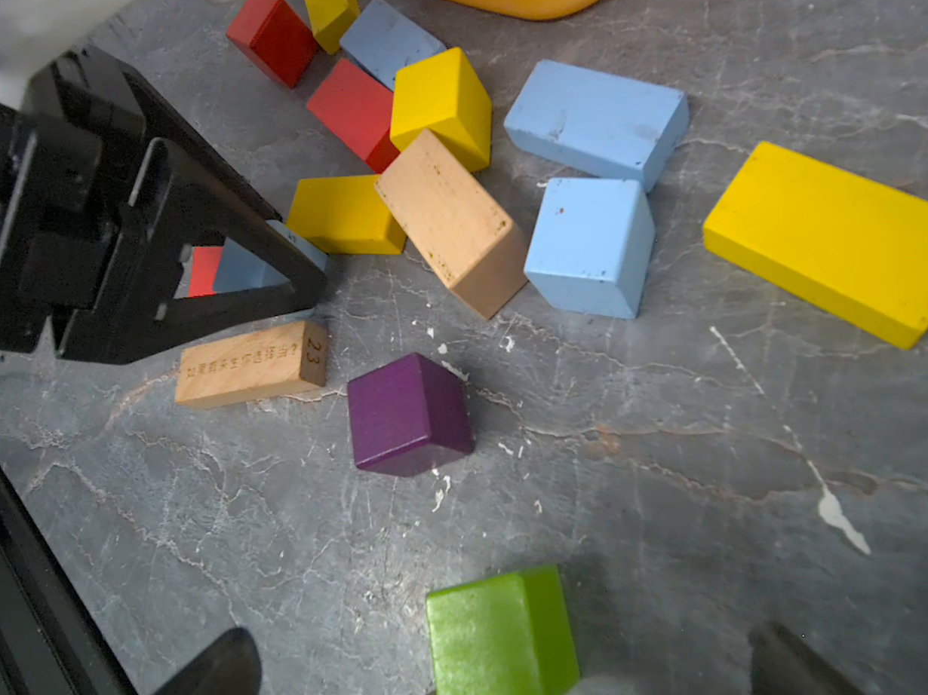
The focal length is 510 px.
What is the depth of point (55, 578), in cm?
25.2
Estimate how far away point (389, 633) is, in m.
0.173
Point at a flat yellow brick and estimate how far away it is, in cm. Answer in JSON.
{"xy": [843, 240], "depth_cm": 13.3}
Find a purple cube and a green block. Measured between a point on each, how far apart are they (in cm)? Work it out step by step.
Purple cube: pixel (410, 416), depth: about 15.6 cm
Green block: pixel (498, 644), depth: about 12.7 cm
Offset across the image: about 5.7 cm
Depth offset = 15.6 - 12.7 = 2.9 cm
Straight-line distance = sqrt(offset across the image^2 + depth offset^2) = sqrt(5.7^2 + 2.9^2) = 6.4 cm
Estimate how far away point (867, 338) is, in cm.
13.8
